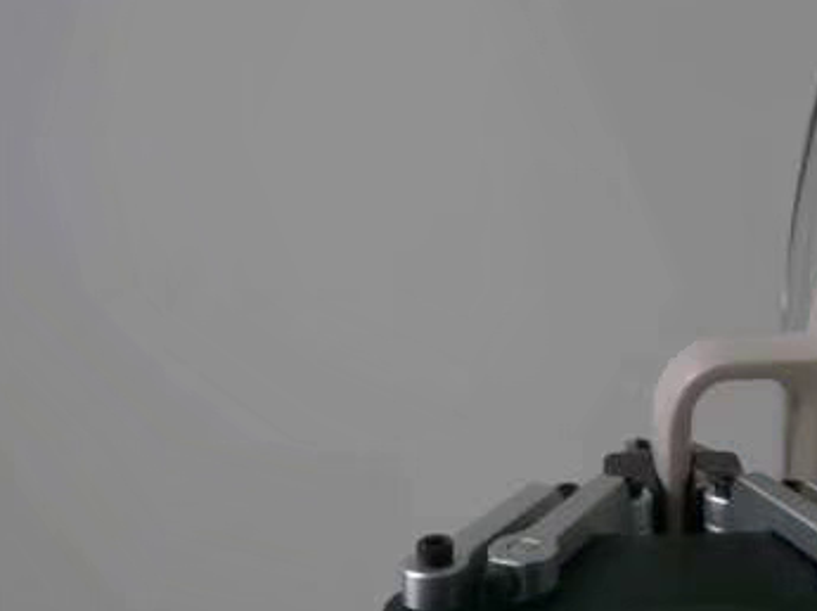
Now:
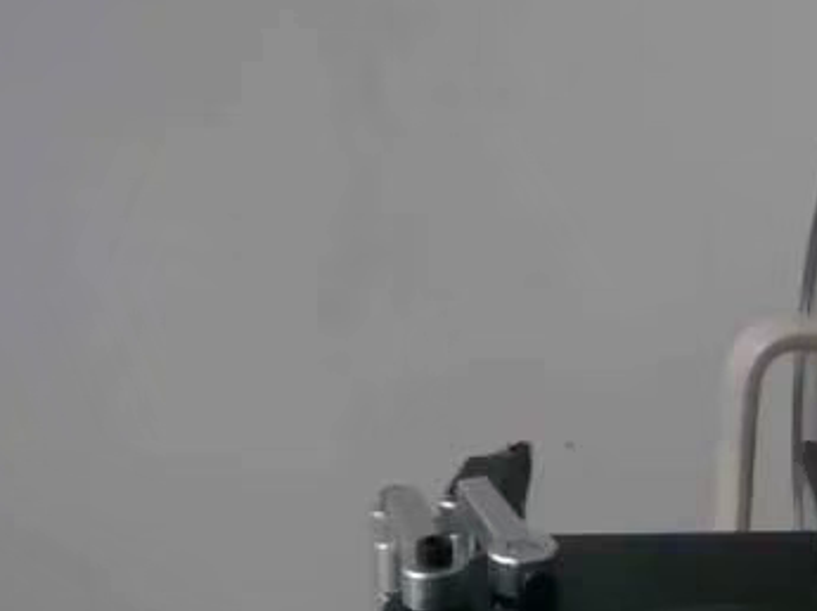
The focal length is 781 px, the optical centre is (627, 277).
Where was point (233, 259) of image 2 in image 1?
out of view
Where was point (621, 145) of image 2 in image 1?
out of view
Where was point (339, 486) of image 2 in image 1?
out of view
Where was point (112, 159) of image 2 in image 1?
out of view
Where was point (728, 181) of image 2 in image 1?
out of view
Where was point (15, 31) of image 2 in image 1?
out of view
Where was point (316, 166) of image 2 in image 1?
out of view
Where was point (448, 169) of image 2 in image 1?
out of view
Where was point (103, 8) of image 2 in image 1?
out of view
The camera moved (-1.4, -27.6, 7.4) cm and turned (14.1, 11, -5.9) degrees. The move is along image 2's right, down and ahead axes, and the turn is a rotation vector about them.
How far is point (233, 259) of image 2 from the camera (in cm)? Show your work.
In image 1: out of view, so can't triangulate
Estimated depth ≈ 49.0 cm
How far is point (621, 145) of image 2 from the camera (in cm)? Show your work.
In image 1: out of view, so can't triangulate
Estimated depth ≈ 49.5 cm
